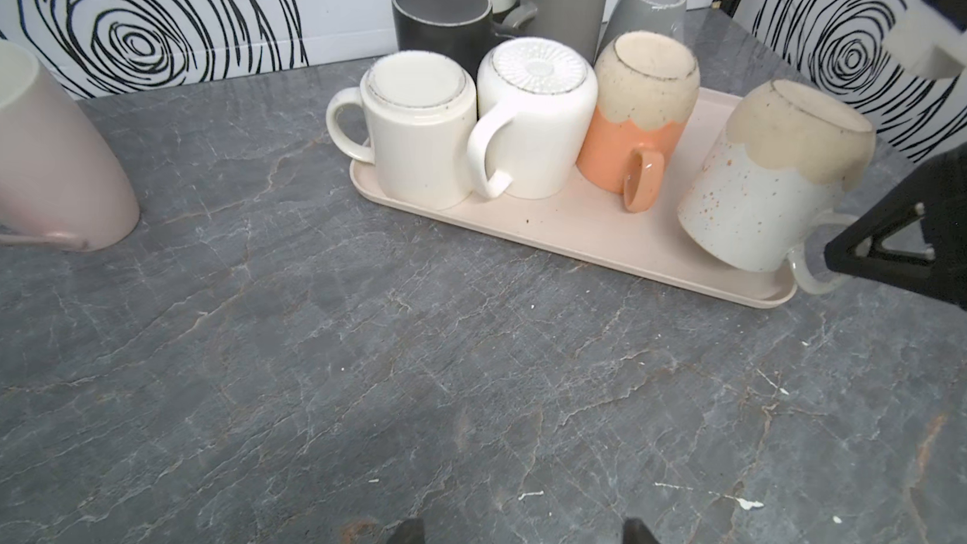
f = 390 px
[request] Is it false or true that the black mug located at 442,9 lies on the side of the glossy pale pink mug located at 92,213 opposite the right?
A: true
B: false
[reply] B
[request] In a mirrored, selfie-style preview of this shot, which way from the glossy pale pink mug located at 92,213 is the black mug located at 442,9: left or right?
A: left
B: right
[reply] A
